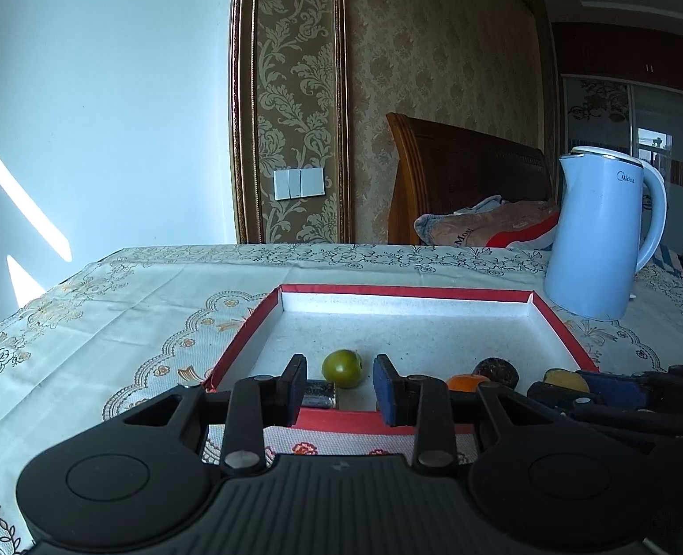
Input: What is the distance between the camera and point x=222, y=288? Use centimeters. Return JSON.
Output: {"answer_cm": 46.7}
Input: Please estimate how far point x=504, y=268 lies from point x=298, y=19. Use centimeters. Return JSON.
Output: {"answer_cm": 94.2}
Input: What is the distance between the camera and point x=557, y=445? Use centimeters. Return JSON.
Output: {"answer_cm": 5.5}
Input: Is it point x=402, y=21 or point x=184, y=241 that's closer to the camera? Return JSON.
Output: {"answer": "point x=184, y=241"}
Input: how far between point x=222, y=288 and point x=117, y=240
Use centimeters. Return JSON.
Output: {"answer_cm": 55.2}
Input: Range to point x=117, y=240? Use centimeters. Return JSON.
Output: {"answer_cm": 76.5}
Input: What depth does the camera see point x=298, y=19 at? Use centimeters. Return JSON.
Output: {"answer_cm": 80.3}
